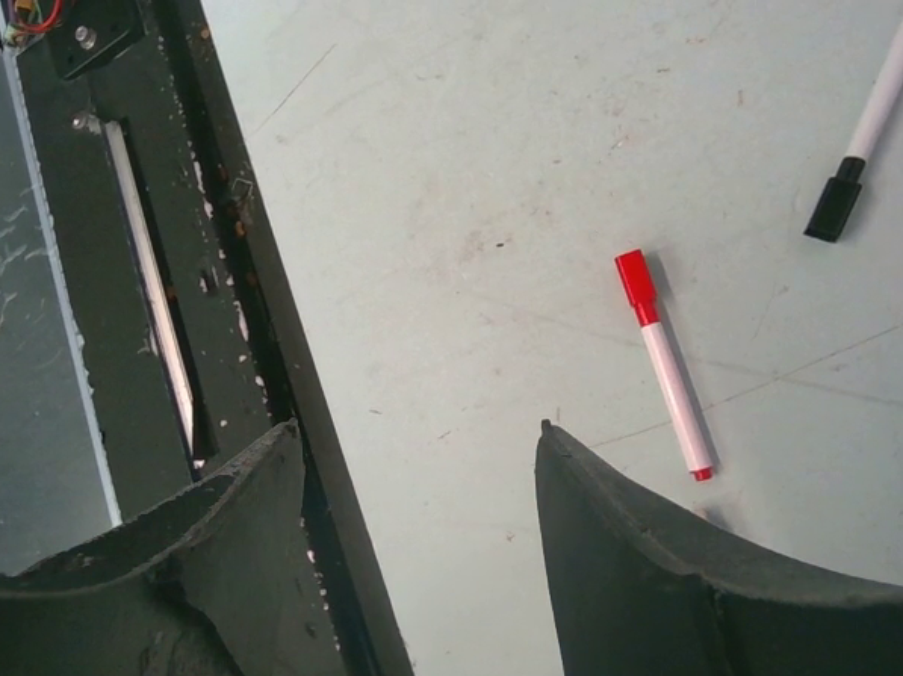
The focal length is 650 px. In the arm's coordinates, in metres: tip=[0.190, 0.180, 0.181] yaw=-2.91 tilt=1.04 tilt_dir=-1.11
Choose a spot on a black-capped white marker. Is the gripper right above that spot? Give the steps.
Black-capped white marker: at (844, 188)
Where the gripper would land: (546, 436)
Error right in the image ≈ 0.126 m
Error up in the image ≈ 0.101 m
Image right, in the arm's axes = (cos(yaw), sin(yaw)) = (cos(-2.91), sin(-2.91)) = (-0.973, -0.230)
Image up, in the arm's axes = (-sin(yaw), cos(yaw)) = (0.230, -0.973)
Move = error right * image right + error up * image up = 0.126 * (-0.973, -0.230) + 0.101 * (0.230, -0.973) = (-0.099, -0.127) m
Goal = tip + move = (0.190, 0.180) + (-0.099, -0.127) = (0.091, 0.053) m
Length of the move = sqrt((-0.099)^2 + (-0.127)^2) = 0.161 m
Lined up (within 0.02 m)? 0.161 >= 0.02, so no
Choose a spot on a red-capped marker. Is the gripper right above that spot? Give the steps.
Red-capped marker: at (639, 286)
Where the gripper would land: (546, 436)
Error right in the image ≈ 0.043 m
Error up in the image ≈ 0.066 m
Image right, in the arm's axes = (cos(yaw), sin(yaw)) = (cos(-2.91), sin(-2.91)) = (-0.973, -0.230)
Image up, in the arm's axes = (-sin(yaw), cos(yaw)) = (0.230, -0.973)
Move = error right * image right + error up * image up = 0.043 * (-0.973, -0.230) + 0.066 * (0.230, -0.973) = (-0.027, -0.074) m
Goal = tip + move = (0.190, 0.180) + (-0.027, -0.074) = (0.163, 0.106) m
Length of the move = sqrt((-0.027)^2 + (-0.074)^2) = 0.079 m
Lined up (within 0.02 m)? 0.079 >= 0.02, so no
